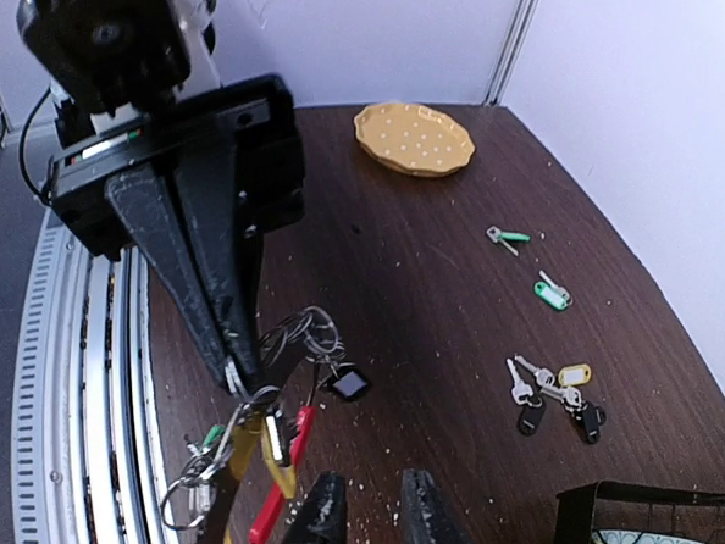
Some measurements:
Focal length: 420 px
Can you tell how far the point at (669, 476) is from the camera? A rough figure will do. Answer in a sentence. That's 0.35 m.
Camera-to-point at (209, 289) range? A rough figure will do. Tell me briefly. Close to 0.12 m.
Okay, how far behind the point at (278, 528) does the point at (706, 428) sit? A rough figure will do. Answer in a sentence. My estimate is 0.10 m.
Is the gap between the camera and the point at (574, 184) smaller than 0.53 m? No.
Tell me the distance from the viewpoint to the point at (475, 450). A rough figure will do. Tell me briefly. Around 0.36 m.
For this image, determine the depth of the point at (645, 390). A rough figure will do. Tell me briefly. Estimated at 0.42 m.
